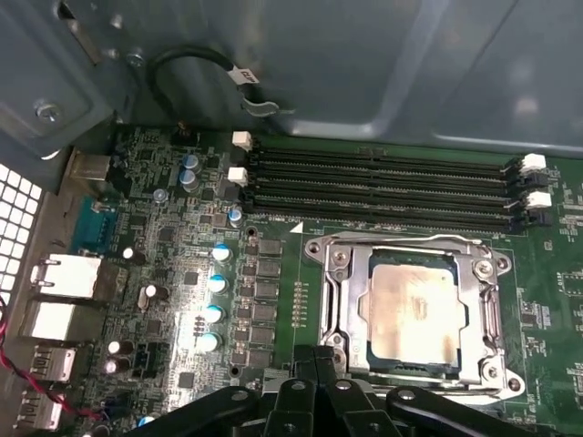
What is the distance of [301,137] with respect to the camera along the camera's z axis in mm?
199

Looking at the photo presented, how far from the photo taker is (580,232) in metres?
0.18

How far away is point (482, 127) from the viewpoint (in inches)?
7.13

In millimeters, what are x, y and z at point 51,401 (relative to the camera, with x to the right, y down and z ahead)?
(-96, 73, 145)

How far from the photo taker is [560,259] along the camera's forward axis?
0.591 feet

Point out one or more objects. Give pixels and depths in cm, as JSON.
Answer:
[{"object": "green motherboard", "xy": [163, 273], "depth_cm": 17.5}, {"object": "cpu cover", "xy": [483, 309], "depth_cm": 16.6}]

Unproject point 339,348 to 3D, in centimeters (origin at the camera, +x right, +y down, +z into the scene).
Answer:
(2.2, 5.6, 16.1)

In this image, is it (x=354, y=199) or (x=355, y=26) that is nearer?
(x=355, y=26)

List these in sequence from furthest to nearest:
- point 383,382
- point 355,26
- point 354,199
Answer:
point 354,199 → point 383,382 → point 355,26

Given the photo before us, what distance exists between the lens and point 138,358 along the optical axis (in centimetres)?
15.6

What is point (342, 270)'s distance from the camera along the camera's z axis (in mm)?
174

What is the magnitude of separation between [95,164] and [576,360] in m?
0.24

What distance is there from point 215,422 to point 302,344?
7.6 centimetres

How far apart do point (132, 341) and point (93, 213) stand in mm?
65

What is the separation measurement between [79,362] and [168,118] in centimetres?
12.4

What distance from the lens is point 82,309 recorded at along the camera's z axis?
15.0 centimetres

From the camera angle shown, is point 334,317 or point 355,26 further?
point 334,317

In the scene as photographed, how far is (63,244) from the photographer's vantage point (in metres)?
0.16
